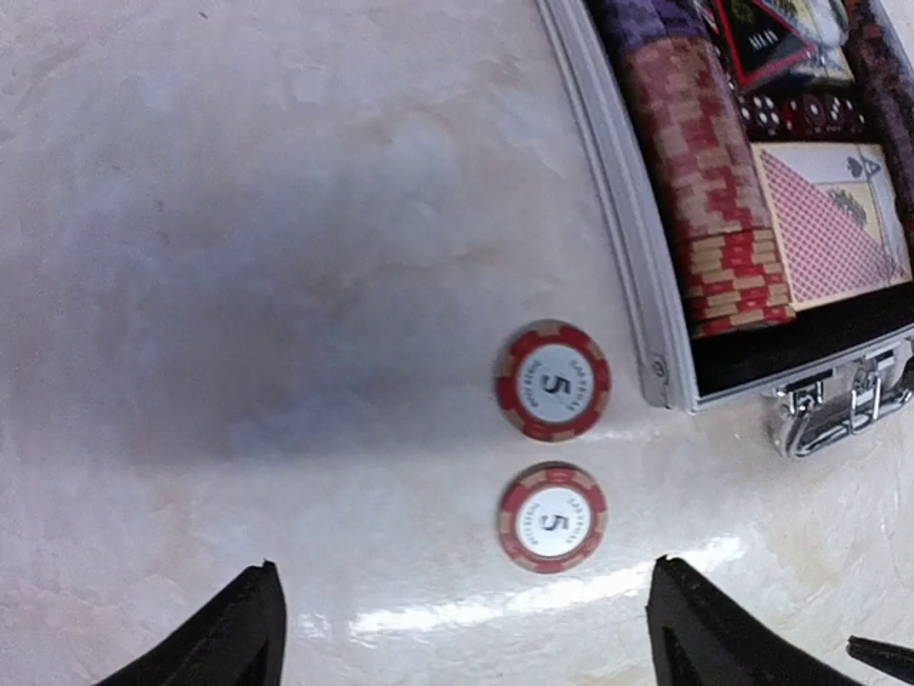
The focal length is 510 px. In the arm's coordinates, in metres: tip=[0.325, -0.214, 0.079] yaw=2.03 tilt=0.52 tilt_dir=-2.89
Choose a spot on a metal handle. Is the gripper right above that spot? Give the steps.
Metal handle: pixel (826, 425)
Spot straight below the gripper: (439, 505)
Error right in the picture ≈ 0.164 m
Error up in the picture ≈ 0.015 m
Picture right, in the arm's axes = (cos(yaw), sin(yaw)) = (cos(2.03), sin(2.03)) = (-0.443, 0.896)
Picture up, in the arm's axes = (-sin(yaw), cos(yaw)) = (-0.896, -0.443)
Move = error right × picture right + error up × picture up = 0.164 × (-0.443, 0.896) + 0.015 × (-0.896, -0.443) = (-0.086, 0.140) m
Goal = tip + move = (0.325, -0.214) + (-0.086, 0.140) = (0.239, -0.074) m
Distance to move = √((-0.086)² + 0.140²) = 0.164 m
Lined up (within 0.02 m)? 0.164 ≥ 0.02, so no
